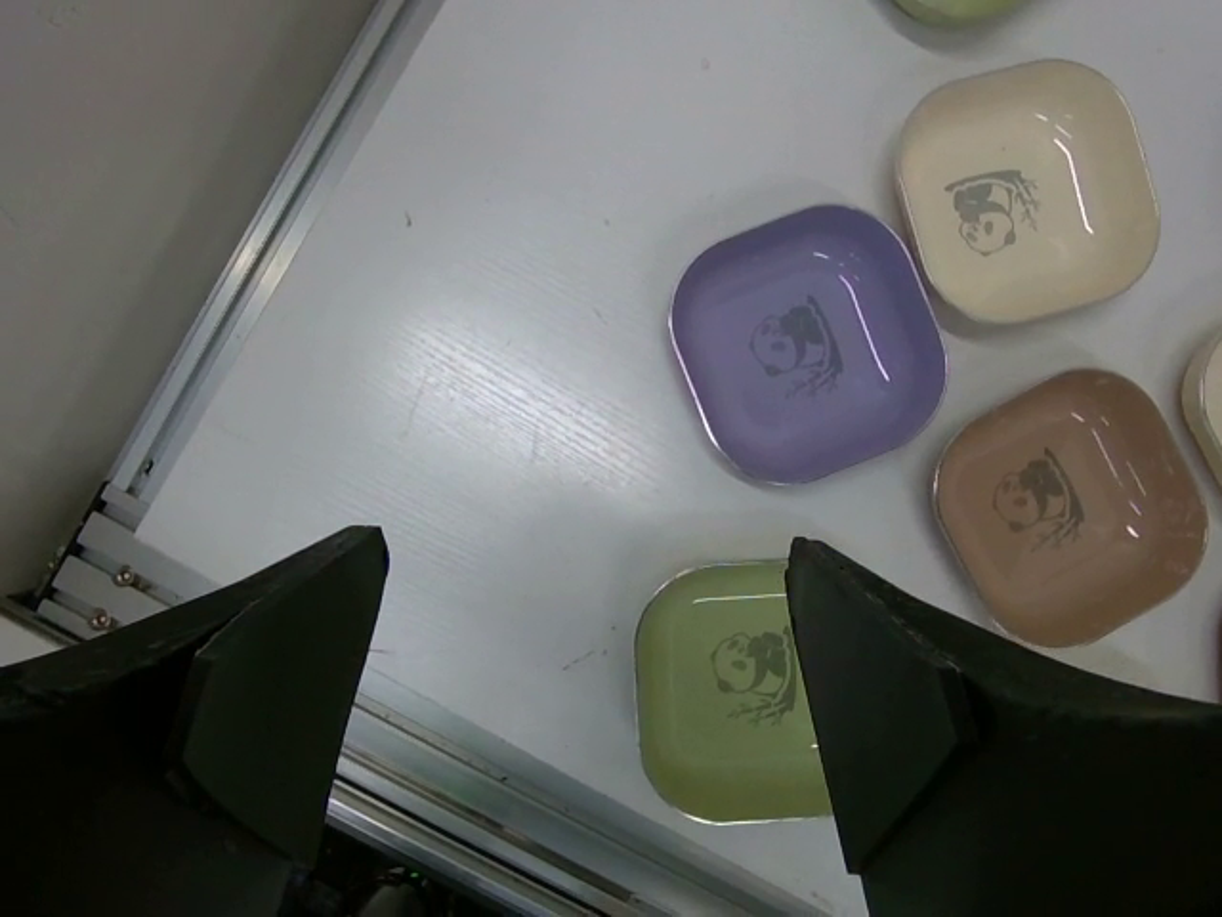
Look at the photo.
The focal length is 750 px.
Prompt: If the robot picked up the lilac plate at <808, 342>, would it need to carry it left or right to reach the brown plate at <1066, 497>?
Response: Right.

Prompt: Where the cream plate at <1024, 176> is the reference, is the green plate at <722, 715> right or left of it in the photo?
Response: Left.

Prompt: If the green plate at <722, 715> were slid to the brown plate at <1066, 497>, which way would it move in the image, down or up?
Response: Up.

